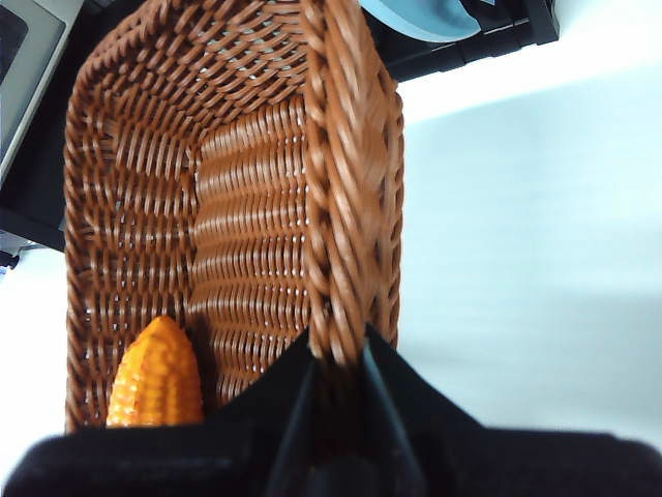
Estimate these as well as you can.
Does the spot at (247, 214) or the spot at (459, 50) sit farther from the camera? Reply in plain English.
Of the spot at (247, 214) and the spot at (459, 50), the more remote from the camera is the spot at (459, 50).

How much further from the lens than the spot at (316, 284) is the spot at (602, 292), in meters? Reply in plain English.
Relative to the camera, the spot at (602, 292) is deeper than the spot at (316, 284) by 0.164 m.

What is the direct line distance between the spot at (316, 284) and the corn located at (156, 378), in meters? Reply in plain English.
Measured in 3D, the distance from the spot at (316, 284) to the corn located at (156, 378) is 0.135 m.

